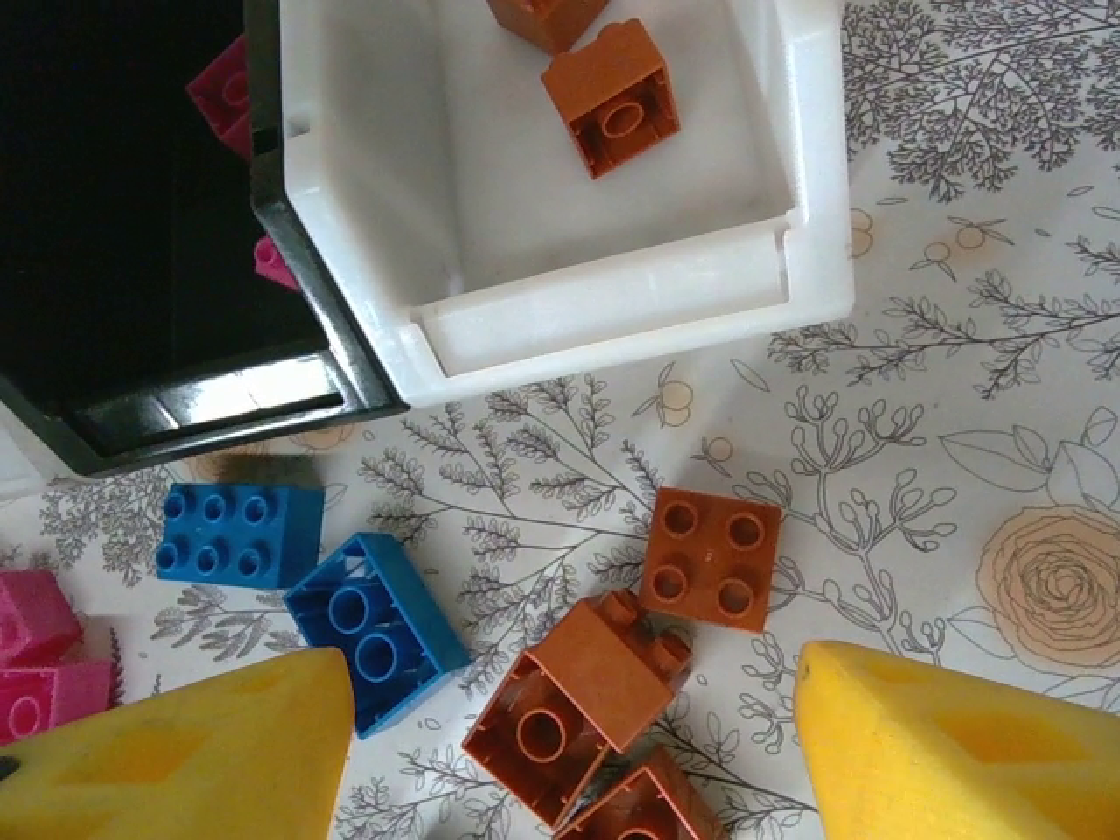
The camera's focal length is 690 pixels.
What does the blue lego at (231, 534) measure lengthwise? Use meters. Just the number. 0.051
i wonder if the blue lego at (231, 534) is wider than 0.015 metres yes
From the camera's point of view, is the orange-brown lego at (608, 88) or the white container at (492, 270) farther away? white container
Grasp planning: width of the orange-brown lego at (608, 88)? Use meters. Just the number. 0.032
Between the orange lego at (655, 804) and the blue lego at (231, 534), which is further from where the shot was taken? blue lego
